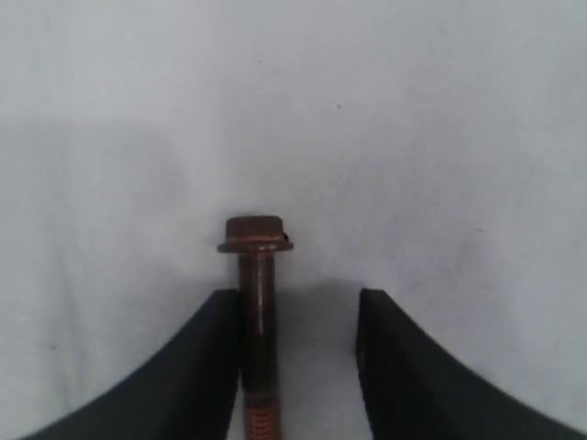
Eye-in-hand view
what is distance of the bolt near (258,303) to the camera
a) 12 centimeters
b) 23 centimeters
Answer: a) 12 centimeters
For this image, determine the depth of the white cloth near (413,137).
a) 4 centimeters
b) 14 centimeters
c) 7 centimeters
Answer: b) 14 centimeters
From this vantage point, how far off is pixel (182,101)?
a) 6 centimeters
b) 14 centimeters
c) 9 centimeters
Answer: b) 14 centimeters
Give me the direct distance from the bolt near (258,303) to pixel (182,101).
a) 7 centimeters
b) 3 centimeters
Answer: a) 7 centimeters
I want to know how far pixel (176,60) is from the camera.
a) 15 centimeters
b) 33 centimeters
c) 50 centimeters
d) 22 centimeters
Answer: a) 15 centimeters
